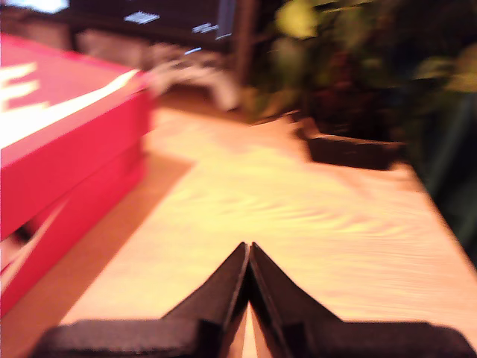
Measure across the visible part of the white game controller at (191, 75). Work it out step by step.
Actual span ≈ 13.4 cm
Edges: (154, 67), (236, 85)
Apparent span = sqrt((236 - 154)^2 + (85 - 67)^2) = 84 px
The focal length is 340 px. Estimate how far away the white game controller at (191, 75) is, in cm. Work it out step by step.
Distance = focal length * actual span / apparent span = 340 * 13.4 / 84 = 54.2 cm
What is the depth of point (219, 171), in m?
0.407
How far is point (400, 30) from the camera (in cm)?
36.6
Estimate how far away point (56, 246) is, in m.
0.265
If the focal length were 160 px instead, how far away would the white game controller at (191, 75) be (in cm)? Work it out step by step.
Distance = focal length * actual span / apparent span = 160 * 13.4 / 84 = 25.5 cm
